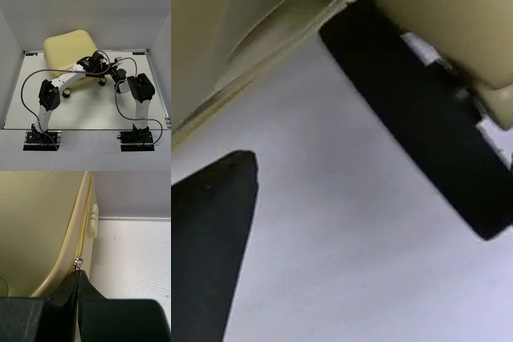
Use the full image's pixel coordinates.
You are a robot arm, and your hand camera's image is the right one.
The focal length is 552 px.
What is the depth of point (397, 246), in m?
0.313
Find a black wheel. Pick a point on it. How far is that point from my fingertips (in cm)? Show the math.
Where the fingertips would meet: pixel (379, 164), depth ≈ 14.9 cm
Black wheel: pixel (425, 118), depth ≈ 10.3 cm
Forward = object depth - fingertip depth = 10.3 - 14.9 = -4.6 cm
Right of the fingertips ≈ 1.0 cm
Down from the fingertips ≈ -1.4 cm
Distance = sqrt(forward^2 + right^2 + down^2) = sqrt((-4.6)^2 + 1.0^2 + (-1.4)^2) = 4.9 cm
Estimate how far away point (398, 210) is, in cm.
30.7
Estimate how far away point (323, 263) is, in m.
0.306
